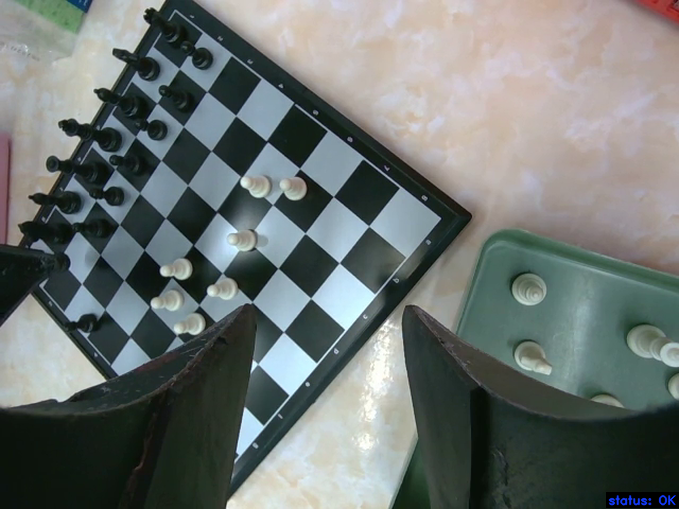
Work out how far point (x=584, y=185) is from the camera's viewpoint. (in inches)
Roughly 9.9 inches
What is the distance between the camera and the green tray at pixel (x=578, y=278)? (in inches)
Roughly 9.9 inches
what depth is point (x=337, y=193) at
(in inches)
Roughly 11.0 inches
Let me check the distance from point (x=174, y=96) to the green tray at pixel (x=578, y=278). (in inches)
Roughly 12.0 inches
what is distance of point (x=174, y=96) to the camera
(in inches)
Roughly 12.1 inches
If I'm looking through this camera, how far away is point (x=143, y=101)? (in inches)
Roughly 12.6 inches
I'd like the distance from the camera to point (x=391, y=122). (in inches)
Roughly 11.2 inches
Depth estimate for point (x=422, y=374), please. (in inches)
Roughly 4.6 inches
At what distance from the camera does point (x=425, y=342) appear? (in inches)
Roughly 4.4 inches
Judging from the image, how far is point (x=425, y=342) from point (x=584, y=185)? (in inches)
Roughly 7.8 inches
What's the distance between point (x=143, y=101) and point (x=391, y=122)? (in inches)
Roughly 7.6 inches
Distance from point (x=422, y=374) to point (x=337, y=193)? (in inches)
Roughly 7.1 inches
